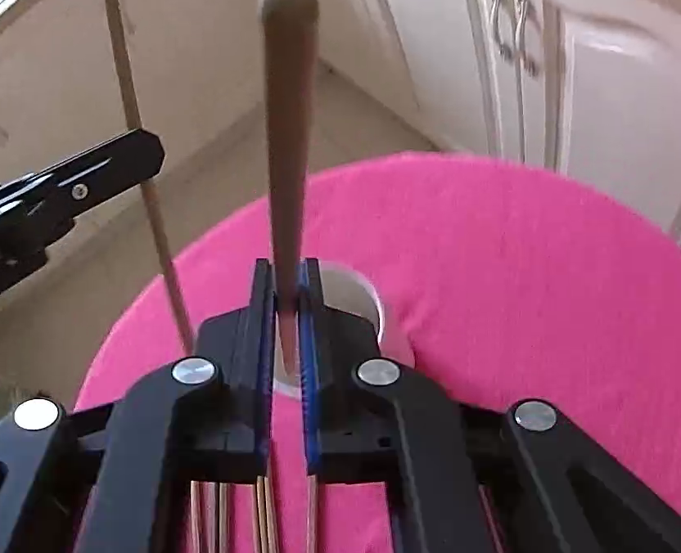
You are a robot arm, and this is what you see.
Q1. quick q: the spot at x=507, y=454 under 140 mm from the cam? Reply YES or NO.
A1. YES

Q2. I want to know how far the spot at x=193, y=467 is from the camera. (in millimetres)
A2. Looks like 77 mm.

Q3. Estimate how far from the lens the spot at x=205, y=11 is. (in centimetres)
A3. Depth: 112 cm.

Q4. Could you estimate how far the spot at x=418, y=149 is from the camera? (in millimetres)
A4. Roughly 1298 mm.

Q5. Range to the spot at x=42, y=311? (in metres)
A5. Looks like 1.45 m.

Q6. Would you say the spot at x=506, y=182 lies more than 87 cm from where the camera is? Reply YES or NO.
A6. NO

